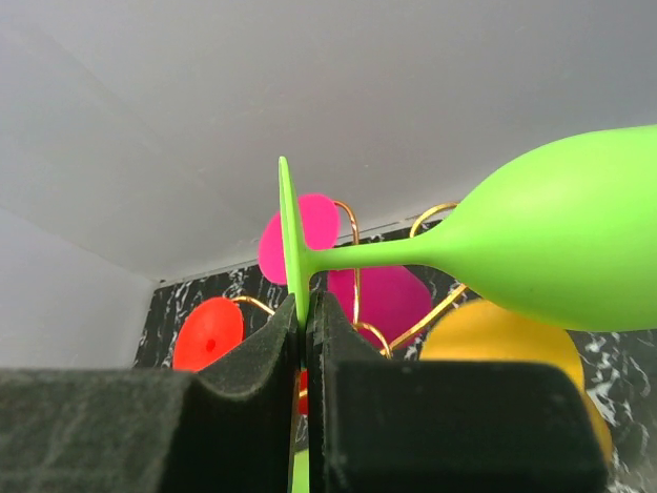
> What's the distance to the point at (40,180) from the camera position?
about 28.0 inches
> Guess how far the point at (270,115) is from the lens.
about 22.3 inches
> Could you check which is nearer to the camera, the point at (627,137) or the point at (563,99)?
the point at (627,137)
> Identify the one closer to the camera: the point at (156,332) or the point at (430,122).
the point at (430,122)
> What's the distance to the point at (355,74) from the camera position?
about 19.8 inches
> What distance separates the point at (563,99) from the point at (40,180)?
about 32.2 inches
